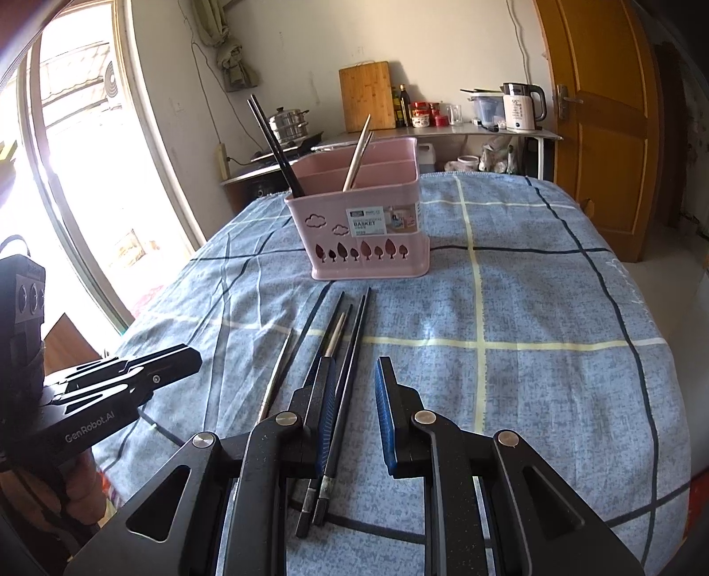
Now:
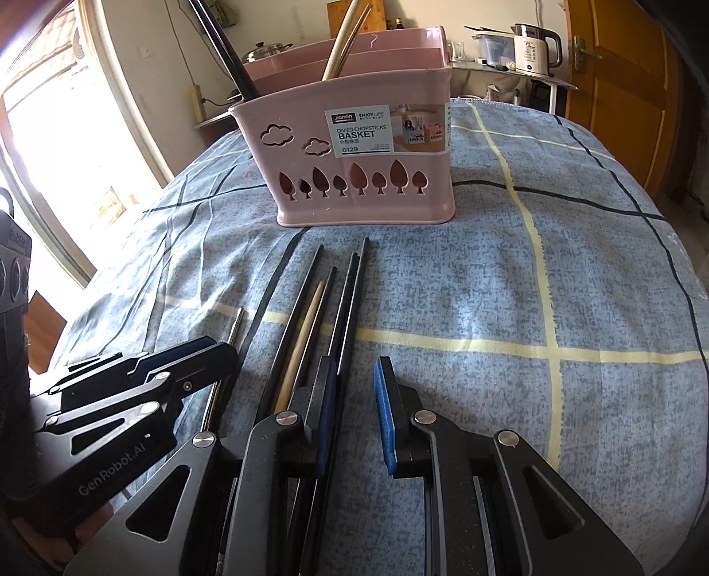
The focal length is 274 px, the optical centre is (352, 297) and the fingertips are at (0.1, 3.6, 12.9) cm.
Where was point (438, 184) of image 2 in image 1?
[415, 252]
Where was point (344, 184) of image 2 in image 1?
[357, 254]
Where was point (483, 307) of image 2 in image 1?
[438, 322]
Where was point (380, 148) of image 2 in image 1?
[378, 231]
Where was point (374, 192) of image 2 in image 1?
[375, 258]
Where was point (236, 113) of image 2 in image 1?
[289, 205]
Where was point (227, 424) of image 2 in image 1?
[278, 405]
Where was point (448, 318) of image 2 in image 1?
[417, 329]
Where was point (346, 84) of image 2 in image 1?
[358, 193]
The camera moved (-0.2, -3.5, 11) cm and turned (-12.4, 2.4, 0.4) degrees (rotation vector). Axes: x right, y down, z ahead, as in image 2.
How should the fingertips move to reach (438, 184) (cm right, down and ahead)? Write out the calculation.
In image 1: (415, 252)
Lens distortion: too large to triangulate
Depth ≈ 16.6 cm
Right of the camera ≈ 5.8 cm
Down from the camera ≈ -7.6 cm
From the fingertips = (right, down, depth) - fingertips = (5.8, -7.6, 16.6) - (0.1, 3.6, 12.9) = (5.7, -11.2, 3.7) cm
Between the fingers? no
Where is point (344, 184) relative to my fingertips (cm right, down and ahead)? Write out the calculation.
In image 1: (357, 254)
Lens distortion: small
Corrected for the turn = (357, 254) rotated by (12.4, -2.4, -0.4) degrees = (345, 190)
Disparity in y = 190 - 184 = 6 px, too small to triangulate
Depth ≈ 18.2 cm
Right of the camera ≈ -0.6 cm
Down from the camera ≈ -8.0 cm
From the fingertips = (right, down, depth) - fingertips = (-0.6, -8.0, 18.2) - (0.1, 3.6, 12.9) = (-0.7, -11.6, 5.3) cm
Between the fingers? no
